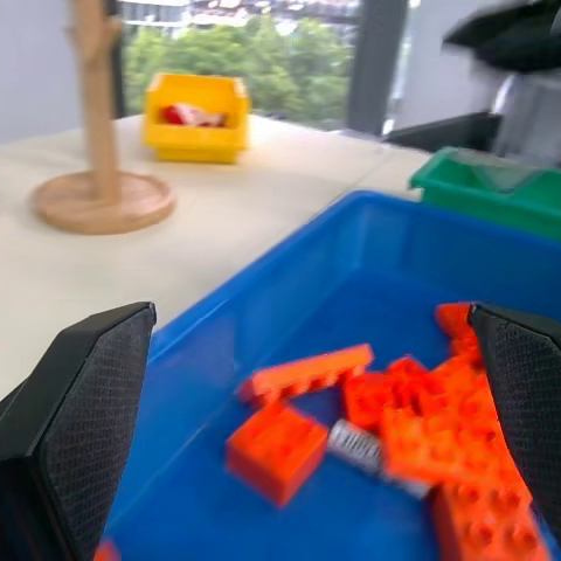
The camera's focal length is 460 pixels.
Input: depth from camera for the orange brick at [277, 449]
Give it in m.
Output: I'd estimate 0.190 m.
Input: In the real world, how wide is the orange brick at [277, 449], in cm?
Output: roughly 3.5 cm
